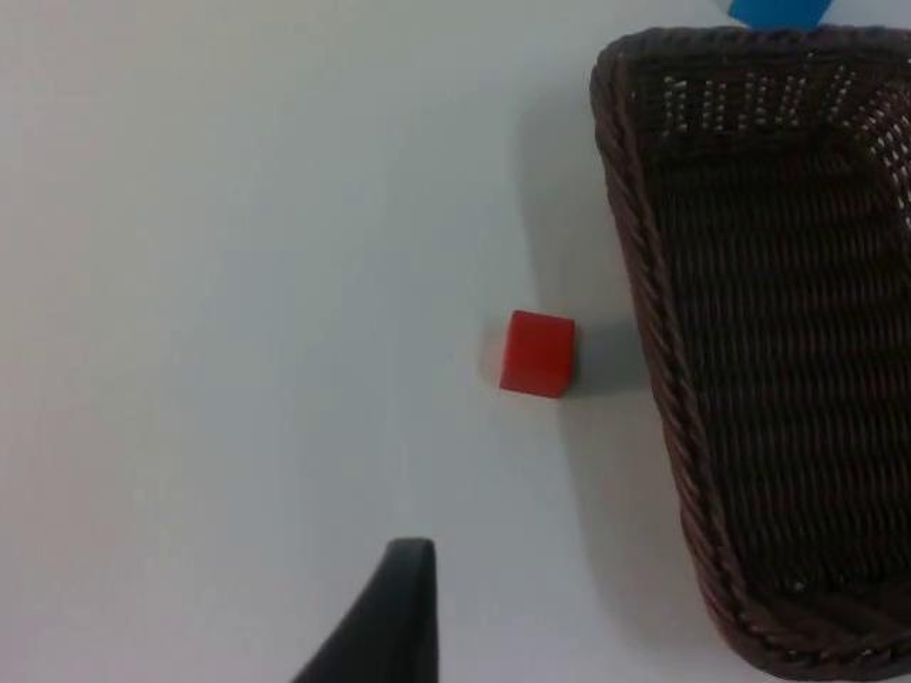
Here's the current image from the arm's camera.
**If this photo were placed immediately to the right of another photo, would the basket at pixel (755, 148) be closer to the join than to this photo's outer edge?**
no

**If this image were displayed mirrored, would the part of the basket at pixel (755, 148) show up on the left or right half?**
left

